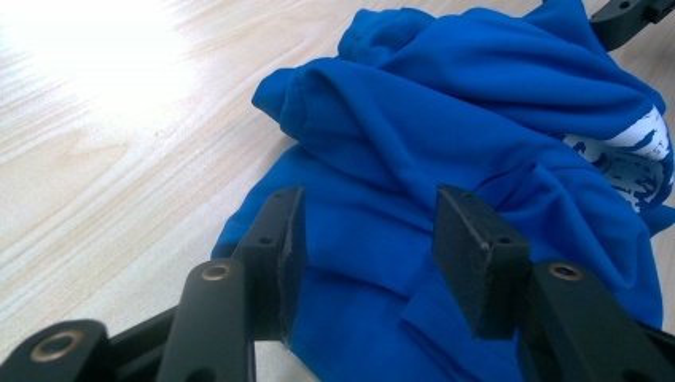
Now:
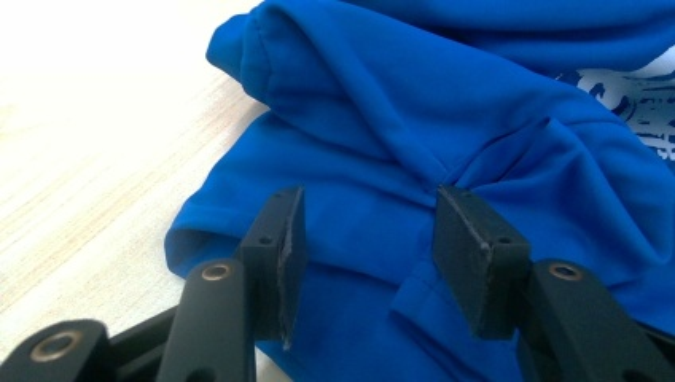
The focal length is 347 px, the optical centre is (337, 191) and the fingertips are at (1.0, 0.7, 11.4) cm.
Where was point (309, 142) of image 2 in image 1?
[332, 173]
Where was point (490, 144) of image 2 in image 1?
[486, 183]
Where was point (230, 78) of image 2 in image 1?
[267, 117]
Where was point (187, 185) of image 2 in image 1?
[227, 206]
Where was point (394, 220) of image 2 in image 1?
[405, 241]
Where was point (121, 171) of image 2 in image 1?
[170, 191]
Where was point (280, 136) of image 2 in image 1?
[308, 166]
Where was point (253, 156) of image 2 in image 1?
[283, 183]
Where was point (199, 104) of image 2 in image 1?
[237, 135]
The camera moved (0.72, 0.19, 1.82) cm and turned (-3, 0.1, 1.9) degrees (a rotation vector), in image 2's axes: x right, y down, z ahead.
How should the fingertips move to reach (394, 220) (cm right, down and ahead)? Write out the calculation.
Match in image 1: (405, 241)
Lens distortion: small, but the parallax is too slight for a reliable depth
Depth ≈ 10.3 cm
Right of the camera = (x - centre x) * depth / focal length = (394 - 337) * 10.3 / 347 = 1.7 cm
Down from the camera = (y - centre y) * depth / focal length = (220 - 191) * 10.3 / 347 = 0.9 cm
Offset = (right, down, depth) - fingertips = (1.7, 0.9, 10.3) - (1.0, 0.7, 11.4) = (0.7, 0.2, -1.1) cm
Between the fingers? yes
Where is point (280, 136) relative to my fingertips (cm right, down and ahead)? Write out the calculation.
Match in image 1: (308, 166)
Lens distortion: small
Corrected for the turn = (308, 166) rotated by (3, -0.1, -1.9) degrees = (306, 149)
Shift in x = 306 - 280 = 26 px
Pixels from centre = 306 - 337 = -31 px
Depth = (focal length * move right - pixels from centre * move ahead) / shift = (347 * 0.72 - (-31) * 1.82) / 26 = (249.84 - (-56.42)) / 26 = 306.26 / 26 = 11.8 cm
Right of the camera = (x - centre x) * depth / focal length = (280 - 337) * 11.8 / 347 = -1.9 cm
Down from the camera = (y - centre y) * depth / focal length = (136 - 191) * 11.8 / 347 = -1.9 cm
Offset = (right, down, depth) - fingertips = (-1.9, -1.9, 11.8) - (1.0, 0.7, 11.4) = (-2.9, -2.6, 0.4) cm
Between the fingers? no
